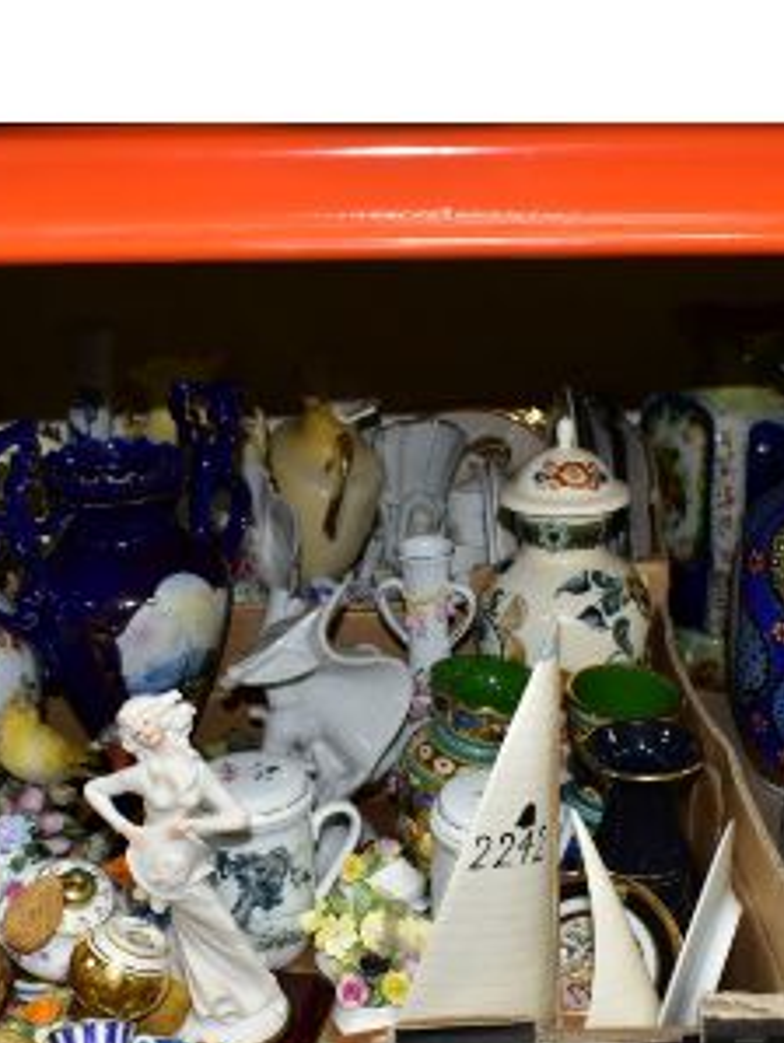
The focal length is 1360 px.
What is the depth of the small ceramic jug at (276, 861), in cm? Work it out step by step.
Opposite edges: (281, 754), (281, 970)
Physical size: about 12.5 cm
Apparent size = 970 - 754 = 216 px
Distance from the camera = focal length * physical size / apparent size = 1360 * 12.5 / 216 = 78.7 cm
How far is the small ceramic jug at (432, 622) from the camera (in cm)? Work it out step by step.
Opposite edges: (439, 533), (417, 692)
Physical size: about 10.9 cm
Apparent size = sqrt((439 - 417)^2 + (692 - 533)^2) = 161 px
Distance from the camera = focal length * physical size / apparent size = 1360 * 10.9 / 161 = 92.1 cm
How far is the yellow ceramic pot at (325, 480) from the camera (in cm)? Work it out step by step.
Opposite edges: (316, 397), (336, 582)
Physical size: about 13.8 cm
Apparent size = sqrt((336 - 316)^2 + (582 - 397)^2) = 186 px
Distance from the camera = focal length * physical size / apparent size = 1360 * 13.8 / 186 = 100.9 cm
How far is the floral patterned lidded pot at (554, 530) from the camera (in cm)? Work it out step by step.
Opposite edges: (569, 415), (528, 663)
Physical size: about 16.6 cm
Apparent size = sqrt((569 - 528)^2 + (663 - 415)^2) = 251 px
Distance from the camera = focal length * physical size / apparent size = 1360 * 16.6 / 251 = 89.9 cm
